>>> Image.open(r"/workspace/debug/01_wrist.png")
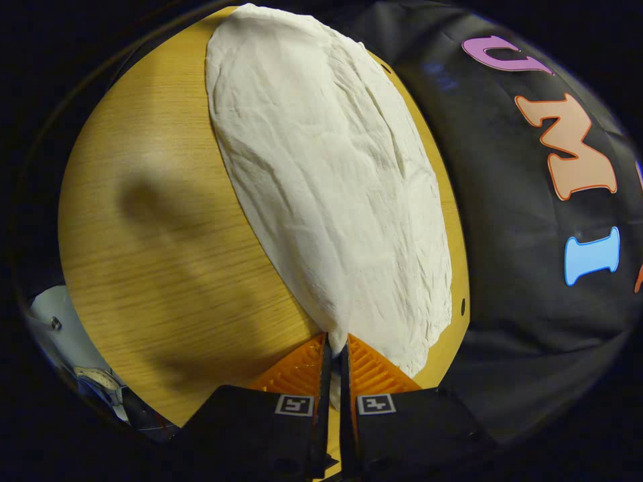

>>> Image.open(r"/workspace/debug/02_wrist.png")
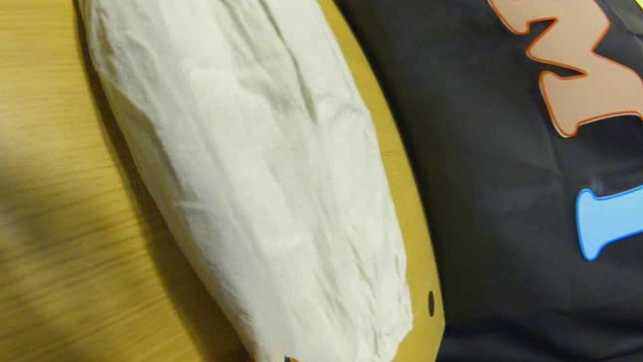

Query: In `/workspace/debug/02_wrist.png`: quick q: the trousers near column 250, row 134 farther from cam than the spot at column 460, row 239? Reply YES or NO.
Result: NO
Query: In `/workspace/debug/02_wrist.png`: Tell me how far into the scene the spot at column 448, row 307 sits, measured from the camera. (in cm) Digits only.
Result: 73.6
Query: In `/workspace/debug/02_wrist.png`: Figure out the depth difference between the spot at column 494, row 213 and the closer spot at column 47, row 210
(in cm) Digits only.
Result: 56.6
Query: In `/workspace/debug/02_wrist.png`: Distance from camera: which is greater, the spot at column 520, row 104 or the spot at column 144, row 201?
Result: spot at column 520, row 104
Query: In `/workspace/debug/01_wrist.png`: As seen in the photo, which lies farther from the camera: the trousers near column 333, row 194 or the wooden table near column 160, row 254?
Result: trousers
